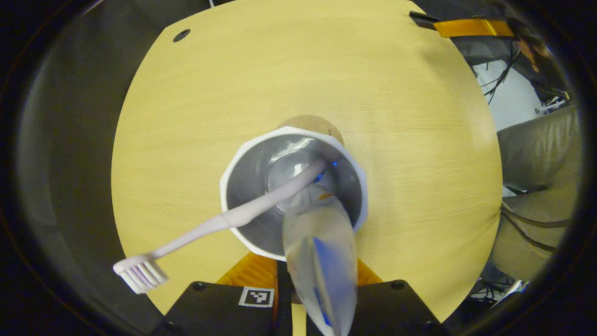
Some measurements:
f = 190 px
Give me the depth of the point at <158, 144>. Tell me briefly. Answer: The depth is 336 mm.
Does the camera see the pale wooden desktop at <306, 71> at a greater distance than the point at <142, 192>? Answer yes or no. Answer: no
Give me the direct distance from the point at <181, 165> to the pale wooden desktop at <306, 71>. Tell me briefly. Answer: Looks like 304 mm.
how far is the point at <213, 24> from the point at <158, 144> in real life
Tell me briefly. Answer: About 410 mm, straight-line.
How far off is the point at <188, 183> from whoever took this picture? Tell me briefly. Answer: Roughly 308 mm from the viewpoint.
What is the distance between the camera and the point at <181, 165>? Tell me briefly. Answer: I'd estimate 317 mm.
please estimate depth for the point at <367, 37>
Tell me briefly. Answer: 263 mm.
Looking at this photo, what's the depth of the point at <213, 24>? Tell me briefly. Answer: About 346 mm from the camera.
